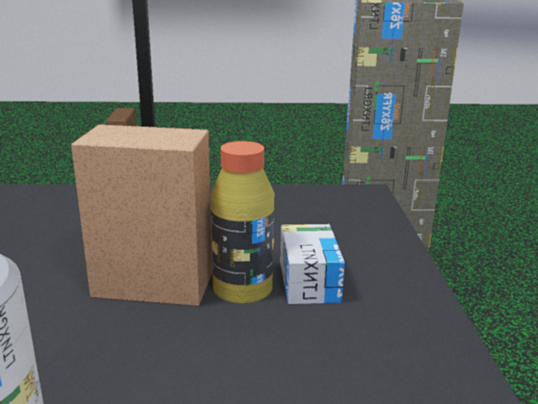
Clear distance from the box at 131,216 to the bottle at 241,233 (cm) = 0.4
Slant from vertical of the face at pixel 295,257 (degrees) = 90
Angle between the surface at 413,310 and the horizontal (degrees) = 0
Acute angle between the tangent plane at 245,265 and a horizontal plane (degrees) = 90
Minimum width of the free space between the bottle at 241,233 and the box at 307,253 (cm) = 0.9
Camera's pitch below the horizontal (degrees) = 23
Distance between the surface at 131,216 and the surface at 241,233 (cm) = 7.7
